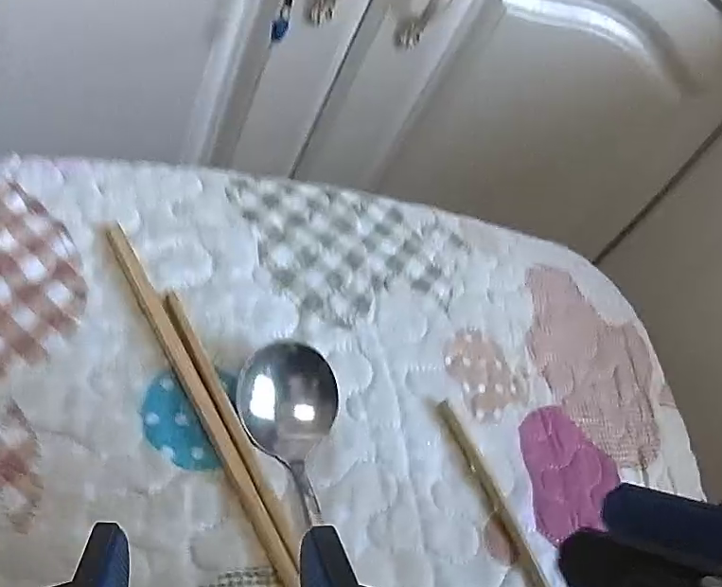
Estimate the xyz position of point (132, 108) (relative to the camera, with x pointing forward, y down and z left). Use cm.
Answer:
(41.4, -14.9, 16.6)

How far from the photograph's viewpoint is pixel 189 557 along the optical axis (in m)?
0.164

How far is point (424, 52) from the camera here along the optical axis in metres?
0.446

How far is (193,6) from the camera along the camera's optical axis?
361 mm

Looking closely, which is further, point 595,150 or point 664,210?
point 664,210

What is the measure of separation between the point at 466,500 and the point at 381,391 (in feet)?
0.188

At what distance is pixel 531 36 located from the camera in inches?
17.71

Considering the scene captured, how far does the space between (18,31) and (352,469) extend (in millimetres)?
356

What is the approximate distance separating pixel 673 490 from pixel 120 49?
17.92 inches

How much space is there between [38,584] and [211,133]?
0.389 meters

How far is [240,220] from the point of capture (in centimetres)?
26.2

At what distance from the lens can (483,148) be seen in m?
0.551

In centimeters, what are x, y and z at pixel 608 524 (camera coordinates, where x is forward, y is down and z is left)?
(18.5, 7.5, -9.3)

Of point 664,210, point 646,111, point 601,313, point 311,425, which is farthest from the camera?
point 664,210

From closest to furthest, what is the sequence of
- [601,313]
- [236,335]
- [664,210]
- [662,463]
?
[236,335] → [662,463] → [601,313] → [664,210]

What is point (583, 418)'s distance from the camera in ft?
0.960

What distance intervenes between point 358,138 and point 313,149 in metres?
0.040

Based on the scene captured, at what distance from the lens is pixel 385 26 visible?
1.369 feet

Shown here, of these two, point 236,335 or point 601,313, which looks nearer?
point 236,335

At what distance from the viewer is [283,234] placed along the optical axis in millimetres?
268

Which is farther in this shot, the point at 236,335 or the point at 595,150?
the point at 595,150

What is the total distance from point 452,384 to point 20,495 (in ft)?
0.608

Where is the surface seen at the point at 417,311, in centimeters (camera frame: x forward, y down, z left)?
(27.9, 0.8, -2.7)
